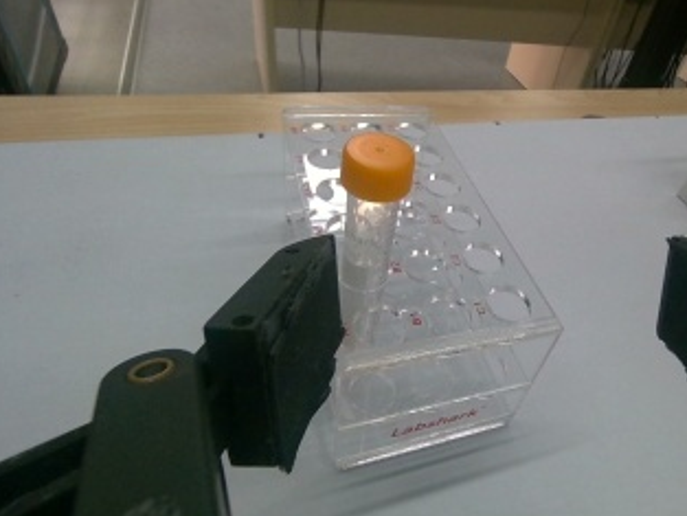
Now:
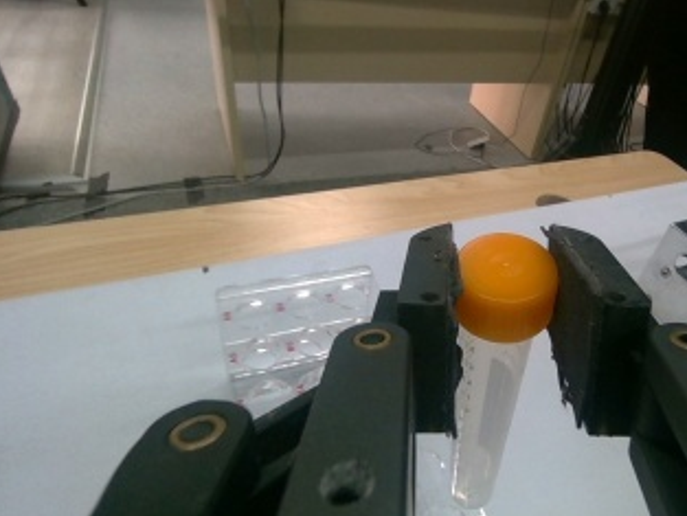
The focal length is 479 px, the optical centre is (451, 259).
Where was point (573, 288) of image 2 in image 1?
on the gripper
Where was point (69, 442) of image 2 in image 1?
[139, 252]
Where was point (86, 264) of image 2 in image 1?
[148, 127]
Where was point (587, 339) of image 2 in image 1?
on the gripper
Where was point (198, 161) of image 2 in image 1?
hidden
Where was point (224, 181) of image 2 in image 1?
hidden
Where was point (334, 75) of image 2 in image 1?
[374, 25]
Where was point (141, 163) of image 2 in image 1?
hidden
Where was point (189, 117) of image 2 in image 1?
[228, 67]
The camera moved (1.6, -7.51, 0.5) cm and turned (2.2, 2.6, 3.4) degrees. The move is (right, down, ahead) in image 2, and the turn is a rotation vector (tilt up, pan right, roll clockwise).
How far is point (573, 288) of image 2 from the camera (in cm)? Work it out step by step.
In image 1: it moves with the camera, so can't triangulate
Estimated depth ≈ 9.0 cm
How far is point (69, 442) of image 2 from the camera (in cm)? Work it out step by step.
In image 1: (139, 252)
Lens distortion: small
Corrected for the turn = (139, 252) rotated by (-2.2, -2.6, -3.4) degrees = (107, 290)
Parallax in y = 290 − 442 = -152 px
Pixels from centre = 290 − 259 = 31 px
Depth = (focal length × move down − pixels from centre × move ahead) / parallax = (479 × (-7.51) − 31 × 0.5) / (-152) = (-3597.29 − 15.5) / (-152) = -3612.79 / (-152) = 23.8 cm
